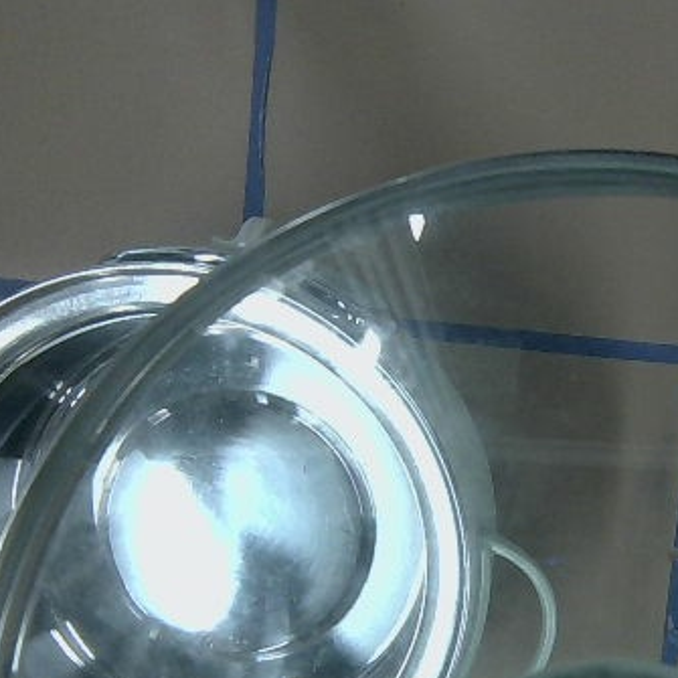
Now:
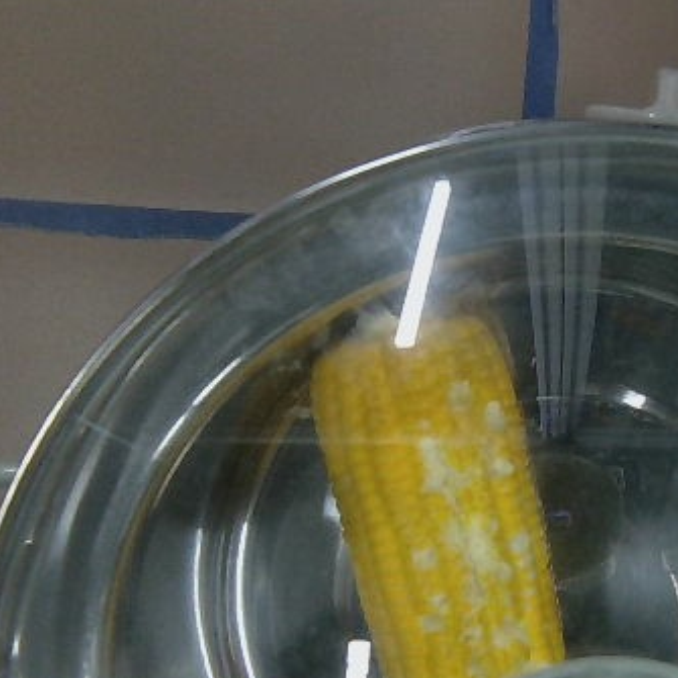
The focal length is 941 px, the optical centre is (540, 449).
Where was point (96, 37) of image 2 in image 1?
out of view
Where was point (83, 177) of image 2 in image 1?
out of view
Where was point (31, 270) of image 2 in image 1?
out of view
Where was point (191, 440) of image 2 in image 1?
out of view
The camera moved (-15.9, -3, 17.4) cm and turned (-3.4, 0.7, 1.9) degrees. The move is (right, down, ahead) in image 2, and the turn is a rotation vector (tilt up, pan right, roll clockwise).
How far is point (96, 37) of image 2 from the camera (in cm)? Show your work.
Match in image 1: out of view, so can't triangulate
Estimated depth ≈ 29.8 cm
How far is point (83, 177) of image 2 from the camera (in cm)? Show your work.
Match in image 1: out of view, so can't triangulate
Estimated depth ≈ 30.6 cm
